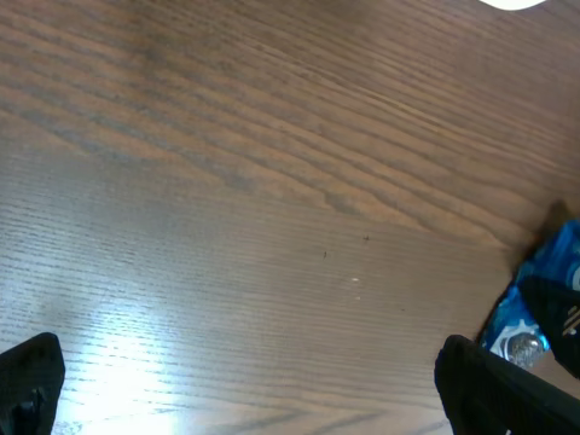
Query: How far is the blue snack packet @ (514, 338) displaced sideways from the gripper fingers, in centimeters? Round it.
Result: Lining my fingers up with the blue snack packet @ (514, 338) takes a sideways move of 26 centimeters to the right.
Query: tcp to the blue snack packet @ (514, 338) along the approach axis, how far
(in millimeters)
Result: The forward offset of the blue snack packet @ (514, 338) from the gripper's fingertips along the gripper's pointing direction is 223 millimeters.
